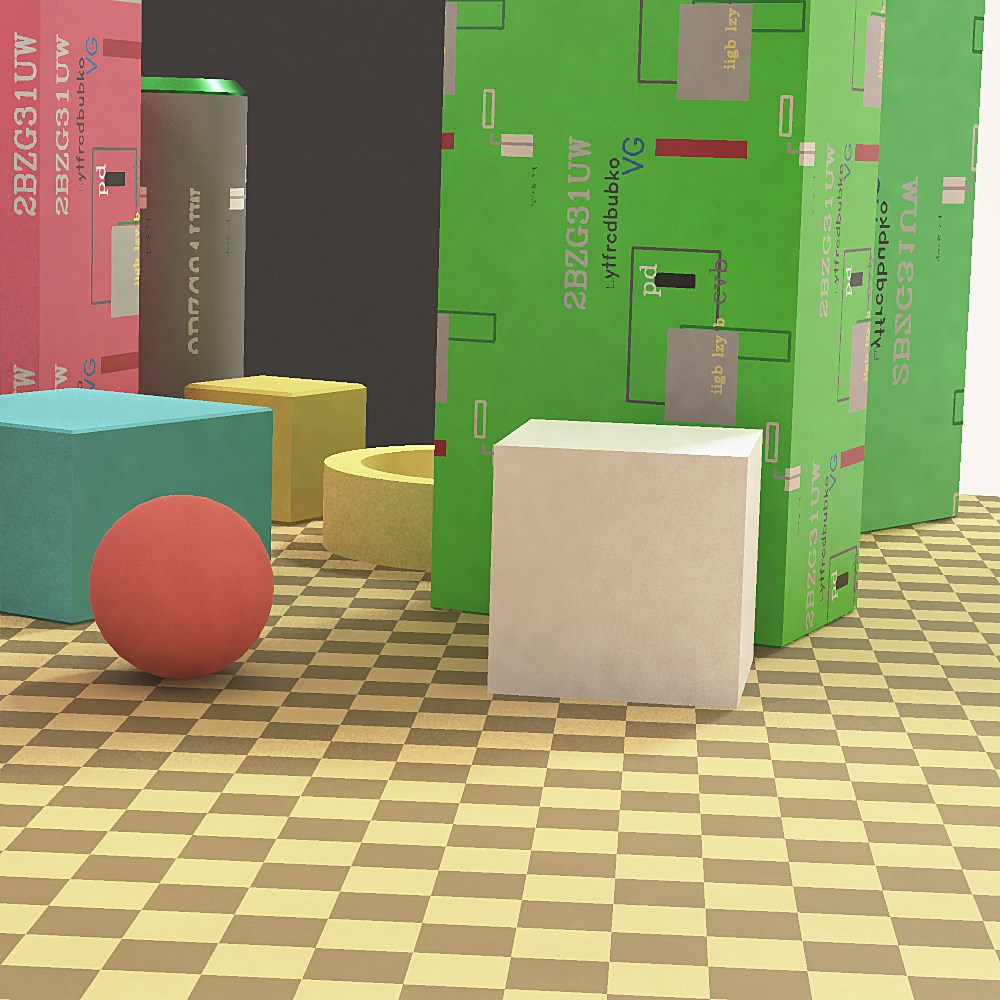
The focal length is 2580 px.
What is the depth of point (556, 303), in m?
0.626
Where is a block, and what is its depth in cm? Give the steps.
Position in the image: (624, 562)
Opposite edges: (491, 557), (756, 569)
Size in the image = √((756 − 491)² + (569 − 557)²) = 265 px
Actual size ≈ 6.0 cm
Depth = focal length × actual size / size in the image = 2580 × 6.0 / 265 = 58.4 cm
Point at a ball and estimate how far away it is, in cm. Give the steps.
Position in the image: (181, 586)
Opposite edges: (89, 587), (273, 587)
Size in the image = 273 − 89 = 184 px
Actual size ≈ 3.9 cm
Depth = focal length × actual size / size in the image = 2580 × 3.9 / 184 = 54.7 cm
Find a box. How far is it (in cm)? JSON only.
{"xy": [107, 473], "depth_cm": 62.1}
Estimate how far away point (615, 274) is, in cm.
61.8
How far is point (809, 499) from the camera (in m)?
0.621
